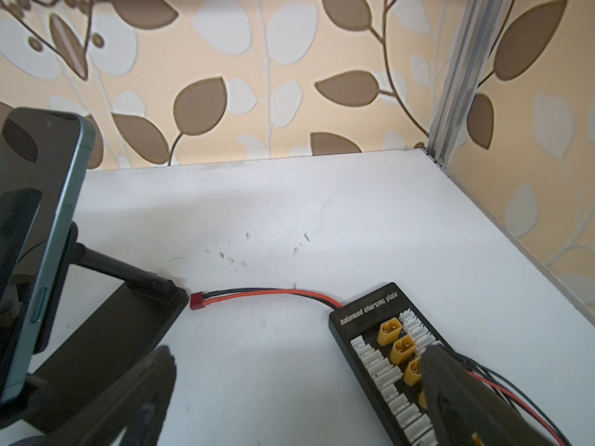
Cam-frame fingertip up/down to face the green-edged phone located at 9,251:
up
the green-edged phone located at 9,251 lateral offset from jaws (mm):
left: 153
the green-edged phone located at 9,251 forward separation from the gripper tips along the tool axis (mm):
47
